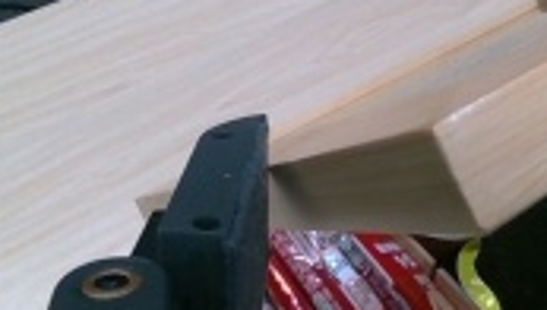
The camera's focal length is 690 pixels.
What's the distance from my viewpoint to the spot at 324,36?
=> The spot at 324,36 appears at a camera distance of 47 cm.
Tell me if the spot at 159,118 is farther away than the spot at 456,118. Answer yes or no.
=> yes
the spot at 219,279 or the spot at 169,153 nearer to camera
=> From the camera's viewpoint, the closer of the spot at 219,279 and the spot at 169,153 is the spot at 219,279.
